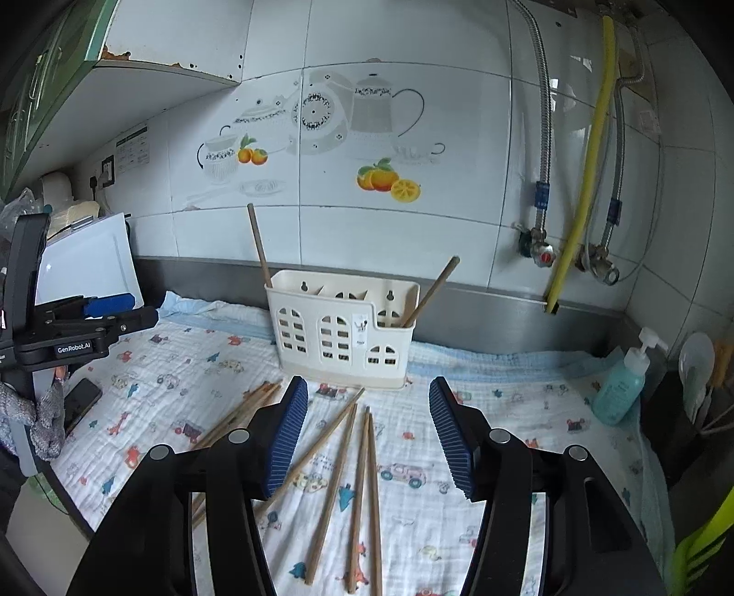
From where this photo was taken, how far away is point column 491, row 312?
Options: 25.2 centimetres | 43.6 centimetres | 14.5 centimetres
43.6 centimetres
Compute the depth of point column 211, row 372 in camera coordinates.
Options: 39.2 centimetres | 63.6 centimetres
39.2 centimetres
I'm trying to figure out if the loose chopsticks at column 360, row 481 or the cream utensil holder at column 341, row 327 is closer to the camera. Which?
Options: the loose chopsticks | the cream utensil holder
the loose chopsticks
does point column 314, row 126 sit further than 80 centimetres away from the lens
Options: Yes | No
No
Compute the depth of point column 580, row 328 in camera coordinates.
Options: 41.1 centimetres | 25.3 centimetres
41.1 centimetres
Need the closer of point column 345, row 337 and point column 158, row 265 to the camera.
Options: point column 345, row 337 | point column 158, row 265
point column 345, row 337
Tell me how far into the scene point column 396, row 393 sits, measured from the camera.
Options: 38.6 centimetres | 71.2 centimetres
38.6 centimetres
